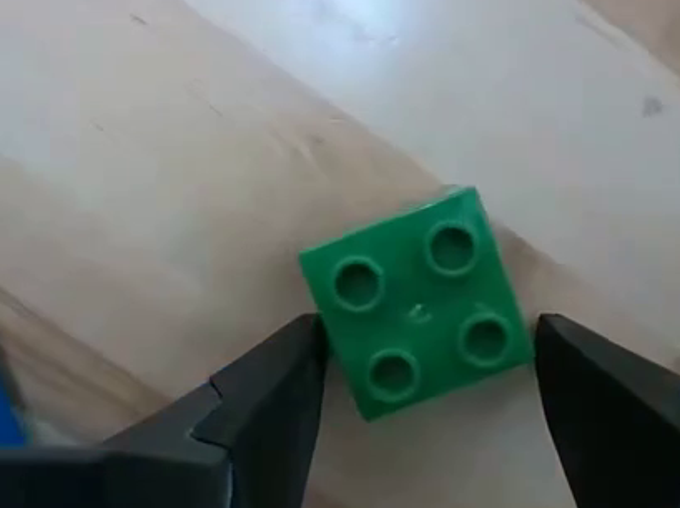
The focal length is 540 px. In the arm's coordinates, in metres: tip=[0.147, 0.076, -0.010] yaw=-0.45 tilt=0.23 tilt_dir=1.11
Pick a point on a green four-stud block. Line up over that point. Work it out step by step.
Green four-stud block: pixel (418, 322)
Where the gripper would land: (429, 336)
Offset right in the image: about -0.004 m
Offset up in the image: about 0.006 m
Image right, in the arm's axes = (cos(yaw), sin(yaw)) = (cos(-0.45), sin(-0.45)) = (0.900, -0.435)
Image up, in the arm's axes = (-sin(yaw), cos(yaw)) = (0.435, 0.900)
Move = offset right * image right + offset up * image up = -0.004 * (0.900, -0.435) + 0.006 * (0.435, 0.900) = (-0.001, 0.007) m
Target = tip + move = (0.147, 0.076) + (-0.001, 0.007) = (0.146, 0.083) m
Distance to move = sqrt((-0.001)^2 + 0.007^2) = 0.007 m
Already lined up (within 0.02 m)? 0.007 < 0.02, so yes
